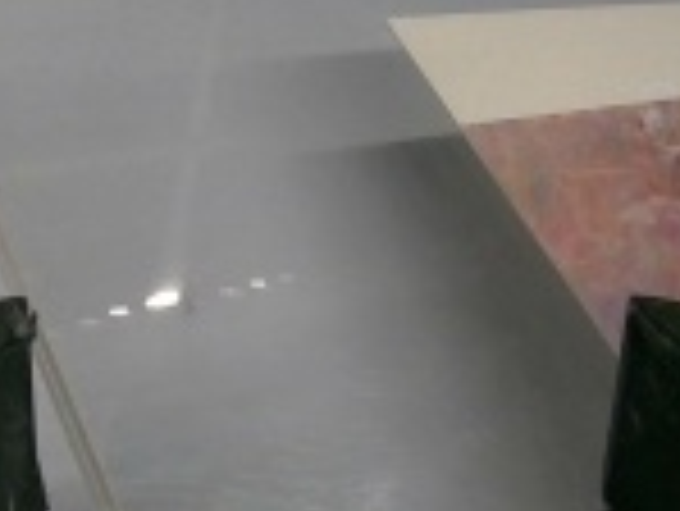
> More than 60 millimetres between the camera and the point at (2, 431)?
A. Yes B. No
A. Yes
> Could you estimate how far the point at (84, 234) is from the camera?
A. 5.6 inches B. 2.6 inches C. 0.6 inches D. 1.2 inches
A. 5.6 inches
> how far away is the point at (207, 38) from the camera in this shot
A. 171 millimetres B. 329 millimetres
A. 171 millimetres
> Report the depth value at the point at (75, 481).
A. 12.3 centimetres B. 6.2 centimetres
A. 12.3 centimetres
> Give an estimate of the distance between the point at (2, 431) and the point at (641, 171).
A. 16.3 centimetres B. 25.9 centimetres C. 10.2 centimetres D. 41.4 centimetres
C. 10.2 centimetres
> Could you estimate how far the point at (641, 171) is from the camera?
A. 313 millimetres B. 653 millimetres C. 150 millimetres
C. 150 millimetres
